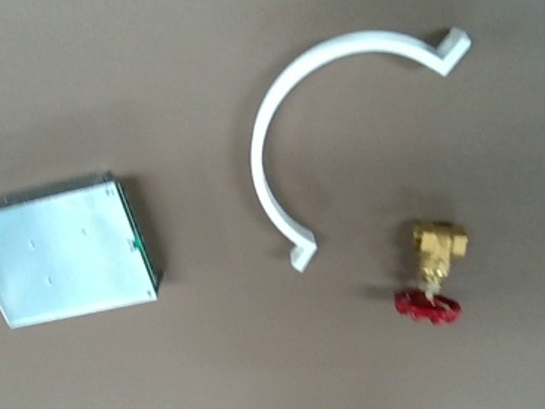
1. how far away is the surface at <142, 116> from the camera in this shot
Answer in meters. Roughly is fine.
~0.42m
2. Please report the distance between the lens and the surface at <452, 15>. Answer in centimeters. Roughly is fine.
~40cm
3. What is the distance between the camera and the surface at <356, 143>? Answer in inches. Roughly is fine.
~17in
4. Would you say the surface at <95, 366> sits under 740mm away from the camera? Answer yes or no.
Yes
